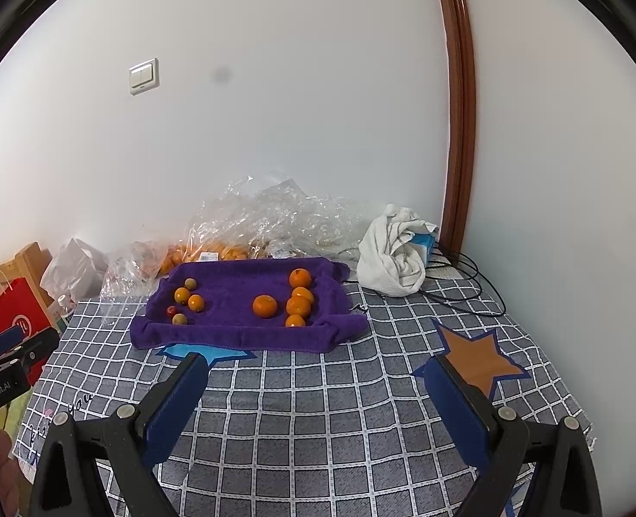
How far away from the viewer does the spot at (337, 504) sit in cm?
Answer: It's roughly 18.3 cm from the lens.
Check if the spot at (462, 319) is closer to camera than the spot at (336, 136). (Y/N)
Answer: Y
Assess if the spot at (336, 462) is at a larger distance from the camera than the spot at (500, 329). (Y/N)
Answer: N
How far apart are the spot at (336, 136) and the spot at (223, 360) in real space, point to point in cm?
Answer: approx 53.9 cm
